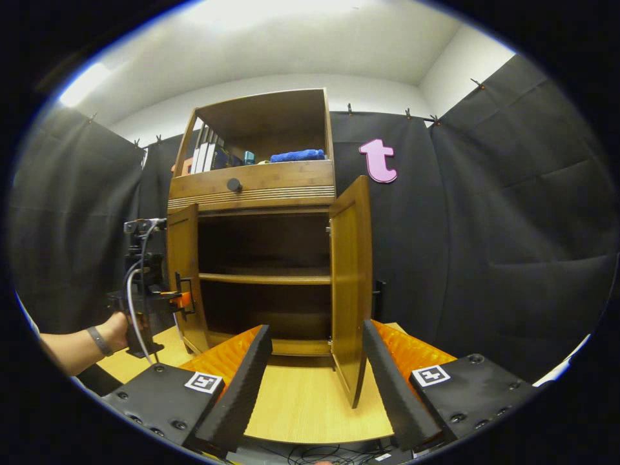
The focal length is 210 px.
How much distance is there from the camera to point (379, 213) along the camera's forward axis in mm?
1008

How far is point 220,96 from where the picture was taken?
5.136 feet

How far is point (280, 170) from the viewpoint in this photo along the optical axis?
0.60m

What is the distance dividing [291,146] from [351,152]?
32.9cm

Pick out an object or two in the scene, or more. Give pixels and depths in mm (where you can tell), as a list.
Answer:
- inner shelf (267, 278): 605 mm
- blue cloth (296, 155): 634 mm
- wooden shoe cabinet (258, 184): 598 mm
- light wooden table (309, 401)

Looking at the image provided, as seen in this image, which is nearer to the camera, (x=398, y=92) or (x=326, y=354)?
(x=326, y=354)

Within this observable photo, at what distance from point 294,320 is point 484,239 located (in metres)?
1.02

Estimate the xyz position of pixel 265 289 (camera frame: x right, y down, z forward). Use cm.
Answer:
(-20.6, 30.1, 91.3)

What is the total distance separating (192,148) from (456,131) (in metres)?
1.66

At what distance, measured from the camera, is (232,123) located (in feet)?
2.89

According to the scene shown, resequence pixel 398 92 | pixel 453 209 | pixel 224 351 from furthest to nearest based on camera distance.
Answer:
pixel 398 92
pixel 453 209
pixel 224 351

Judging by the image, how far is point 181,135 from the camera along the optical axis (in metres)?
1.16

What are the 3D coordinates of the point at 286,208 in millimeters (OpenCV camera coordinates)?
(-68, -79, 590)

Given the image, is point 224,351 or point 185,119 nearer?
point 224,351

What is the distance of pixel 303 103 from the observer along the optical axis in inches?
30.02

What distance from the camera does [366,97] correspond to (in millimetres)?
1196

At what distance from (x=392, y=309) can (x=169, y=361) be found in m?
1.07

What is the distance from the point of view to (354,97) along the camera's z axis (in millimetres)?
1229
